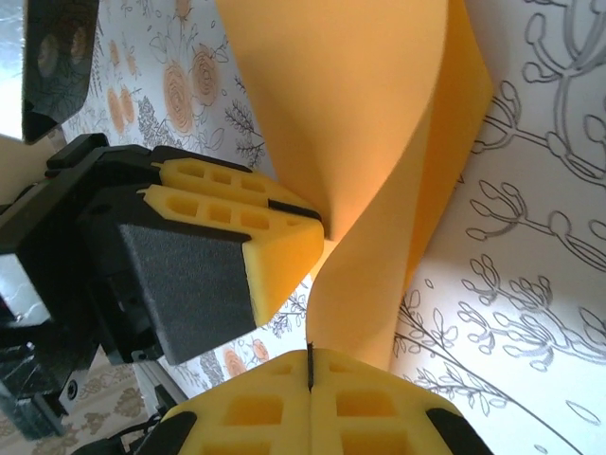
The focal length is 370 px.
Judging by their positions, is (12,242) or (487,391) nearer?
(12,242)

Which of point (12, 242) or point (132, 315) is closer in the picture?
point (12, 242)

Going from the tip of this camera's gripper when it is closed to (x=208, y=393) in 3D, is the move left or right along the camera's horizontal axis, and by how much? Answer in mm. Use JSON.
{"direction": "left", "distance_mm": 19}

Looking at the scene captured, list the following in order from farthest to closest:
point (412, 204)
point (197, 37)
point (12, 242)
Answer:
point (197, 37), point (412, 204), point (12, 242)

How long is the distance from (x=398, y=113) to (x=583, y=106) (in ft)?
0.14

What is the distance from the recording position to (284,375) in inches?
3.02

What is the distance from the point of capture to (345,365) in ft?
0.27

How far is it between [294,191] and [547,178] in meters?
0.09

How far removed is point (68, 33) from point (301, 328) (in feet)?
0.48

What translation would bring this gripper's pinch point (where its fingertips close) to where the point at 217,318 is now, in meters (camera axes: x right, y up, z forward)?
(-0.030, 0.006, 0.028)

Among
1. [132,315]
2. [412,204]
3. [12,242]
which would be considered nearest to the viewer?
[12,242]

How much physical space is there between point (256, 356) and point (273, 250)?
0.15 m

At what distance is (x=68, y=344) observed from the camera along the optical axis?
106mm

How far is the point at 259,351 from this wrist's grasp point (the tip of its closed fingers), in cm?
14.8

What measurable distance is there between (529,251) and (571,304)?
0.01 meters

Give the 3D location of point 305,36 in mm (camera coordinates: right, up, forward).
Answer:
(0, 65, 125)

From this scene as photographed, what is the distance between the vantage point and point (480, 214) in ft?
0.32

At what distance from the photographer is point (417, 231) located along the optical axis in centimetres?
11.1

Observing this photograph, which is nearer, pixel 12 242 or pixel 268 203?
pixel 12 242

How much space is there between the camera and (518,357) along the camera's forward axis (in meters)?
0.10

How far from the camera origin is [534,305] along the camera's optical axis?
0.09 m

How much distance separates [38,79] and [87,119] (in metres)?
0.40

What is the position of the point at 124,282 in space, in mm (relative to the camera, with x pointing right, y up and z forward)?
(-57, -17, 115)

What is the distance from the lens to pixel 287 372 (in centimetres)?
8.0

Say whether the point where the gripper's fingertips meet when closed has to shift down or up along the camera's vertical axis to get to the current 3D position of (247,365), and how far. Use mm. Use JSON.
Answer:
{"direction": "down", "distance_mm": 60}

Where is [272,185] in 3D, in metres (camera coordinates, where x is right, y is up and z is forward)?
(-0.013, 0.017, 0.149)

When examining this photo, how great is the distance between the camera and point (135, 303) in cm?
12.1
